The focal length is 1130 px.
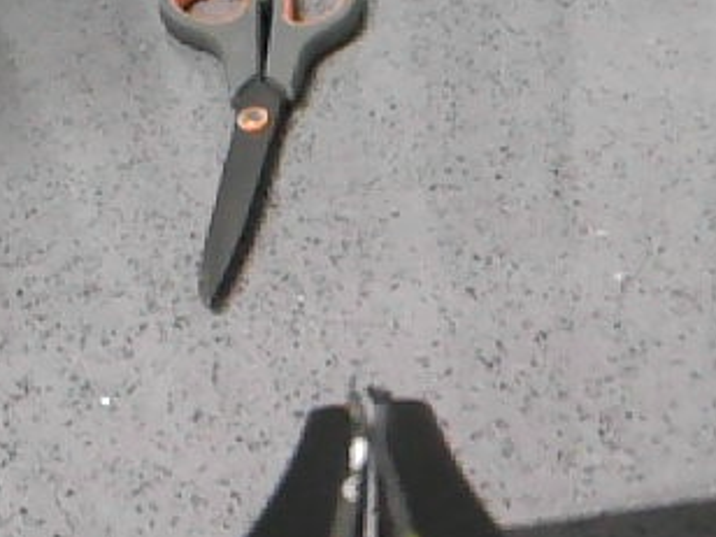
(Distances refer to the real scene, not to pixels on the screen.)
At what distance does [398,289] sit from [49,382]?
99 millimetres

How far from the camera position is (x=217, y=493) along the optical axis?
0.928 feet

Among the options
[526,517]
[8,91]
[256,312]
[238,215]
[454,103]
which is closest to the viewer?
[526,517]

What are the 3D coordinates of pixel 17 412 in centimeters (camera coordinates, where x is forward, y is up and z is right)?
(31.0, -3.8, -9.1)

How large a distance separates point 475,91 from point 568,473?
0.526 ft

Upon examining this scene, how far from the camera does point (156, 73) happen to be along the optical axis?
42.5 cm

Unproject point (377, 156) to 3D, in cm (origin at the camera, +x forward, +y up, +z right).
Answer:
(37.2, 3.7, 0.6)

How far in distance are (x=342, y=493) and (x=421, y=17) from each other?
0.36 metres

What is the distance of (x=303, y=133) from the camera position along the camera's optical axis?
38.5cm

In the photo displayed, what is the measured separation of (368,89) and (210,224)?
0.09 metres

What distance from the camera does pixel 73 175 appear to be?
38.5cm

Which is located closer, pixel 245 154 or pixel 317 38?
pixel 245 154

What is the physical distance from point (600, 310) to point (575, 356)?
0.059 ft

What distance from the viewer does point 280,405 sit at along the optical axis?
300mm

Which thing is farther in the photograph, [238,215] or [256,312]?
[238,215]

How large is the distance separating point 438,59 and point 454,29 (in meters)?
0.02

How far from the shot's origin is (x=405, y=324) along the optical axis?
31.6cm

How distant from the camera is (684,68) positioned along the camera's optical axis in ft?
1.27

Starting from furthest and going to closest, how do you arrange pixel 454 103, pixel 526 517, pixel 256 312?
pixel 454 103 > pixel 256 312 > pixel 526 517

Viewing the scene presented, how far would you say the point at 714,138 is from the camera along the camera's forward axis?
0.36 metres

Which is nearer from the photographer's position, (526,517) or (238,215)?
(526,517)

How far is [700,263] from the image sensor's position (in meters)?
0.32

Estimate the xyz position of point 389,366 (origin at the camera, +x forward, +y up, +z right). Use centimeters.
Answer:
(30.6, -2.6, 0.8)
